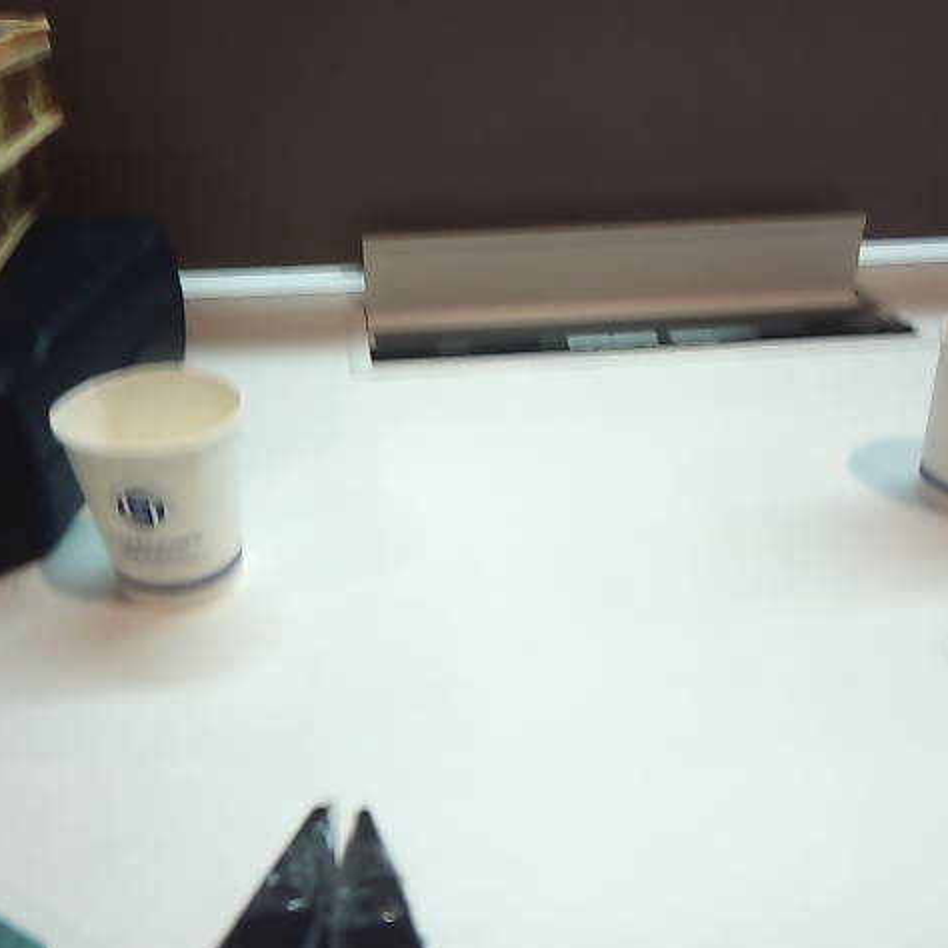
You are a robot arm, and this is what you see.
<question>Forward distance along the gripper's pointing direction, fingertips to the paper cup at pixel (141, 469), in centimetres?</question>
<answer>Around 23 centimetres forward.</answer>
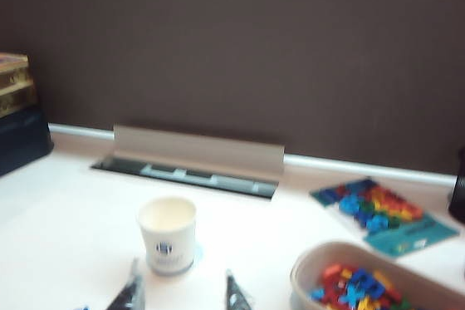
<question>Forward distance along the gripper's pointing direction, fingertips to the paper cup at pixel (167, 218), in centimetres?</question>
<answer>Around 29 centimetres forward.</answer>
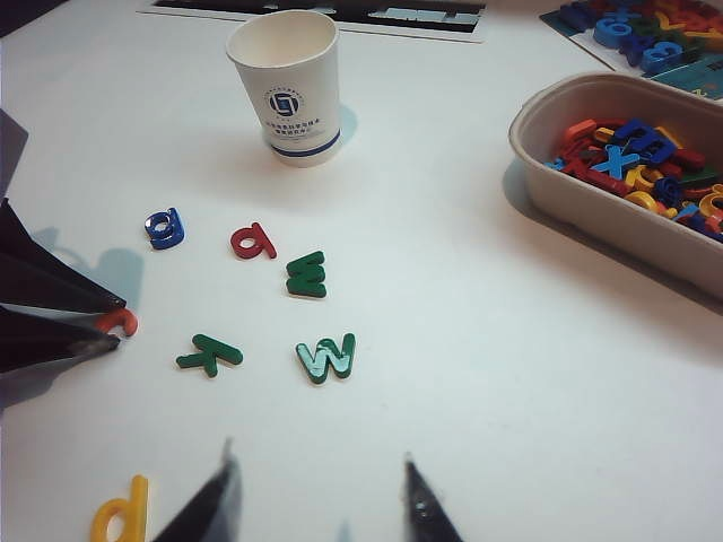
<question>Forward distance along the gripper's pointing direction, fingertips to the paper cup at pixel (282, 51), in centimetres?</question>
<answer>Around 33 centimetres forward.</answer>
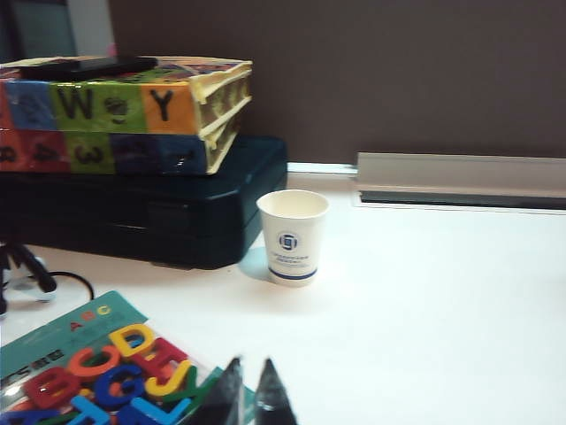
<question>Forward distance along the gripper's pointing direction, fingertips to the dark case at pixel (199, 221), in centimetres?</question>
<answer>Around 30 centimetres forward.</answer>
